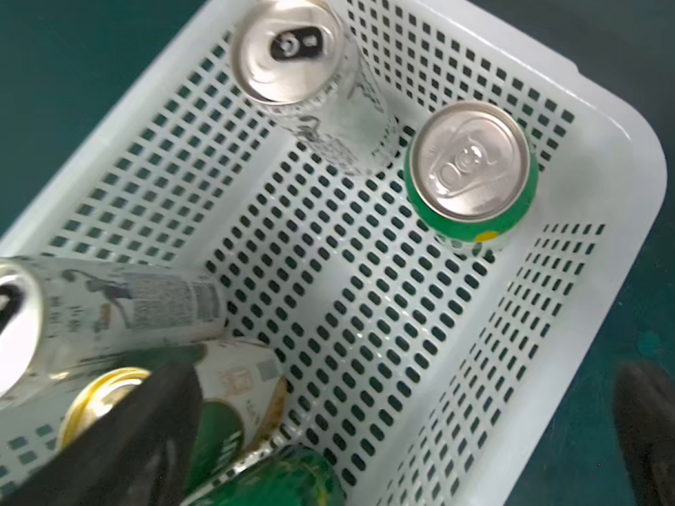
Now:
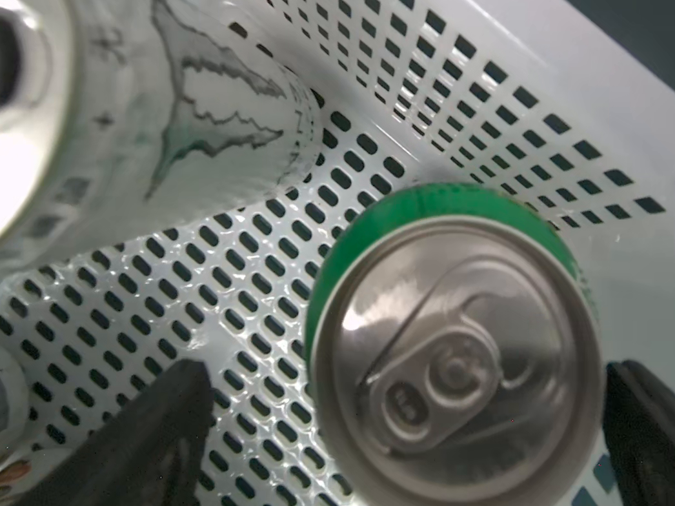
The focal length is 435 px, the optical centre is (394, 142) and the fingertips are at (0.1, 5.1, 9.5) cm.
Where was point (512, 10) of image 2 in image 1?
[485, 36]
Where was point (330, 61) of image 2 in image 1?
[403, 94]
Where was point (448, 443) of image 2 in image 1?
[468, 189]
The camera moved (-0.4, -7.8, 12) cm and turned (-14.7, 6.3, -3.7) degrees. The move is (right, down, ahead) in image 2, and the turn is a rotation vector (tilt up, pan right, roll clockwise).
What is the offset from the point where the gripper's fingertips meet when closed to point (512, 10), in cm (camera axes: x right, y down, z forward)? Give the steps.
Match in image 1: (485, 36)
Lens distortion: small, but non-square pixels can throw off triangulation
Depth by eye ≈ 10.6 cm
Right of the camera ≈ 2.9 cm
Down from the camera ≈ -3.0 cm
From the fingertips = (right, down, depth) - fingertips = (2.9, -3.0, 10.6) - (0.1, 5.1, 9.5) = (2.8, -8.1, 1.1) cm
Between the fingers? no
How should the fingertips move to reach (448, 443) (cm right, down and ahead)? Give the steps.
Match in image 1: (468, 189)
Lens distortion: small
Corrected for the turn = (468, 189) rotated by (14.7, -6.3, 3.7) degrees = (420, 80)
Shift in y = 80 - 443 = -363 px
Pixels from centre = 80 - 142 = -62 px
Depth = (focal length × move down - pixels from centre × move ahead) / shift = (435 × (-7.8) - (-62) × 12) / (-363) = (-3393 - (-744)) / (-363) = -2649 / (-363) = 7.3 cm
Right of the camera ≈ 0.9 cm
Down from the camera ≈ 4.7 cm
From the fingertips = (right, down, depth) - fingertips = (0.9, 4.7, 7.3) - (0.1, 5.1, 9.5) = (0.8, -0.4, -2.2) cm
Between the fingers? maybe
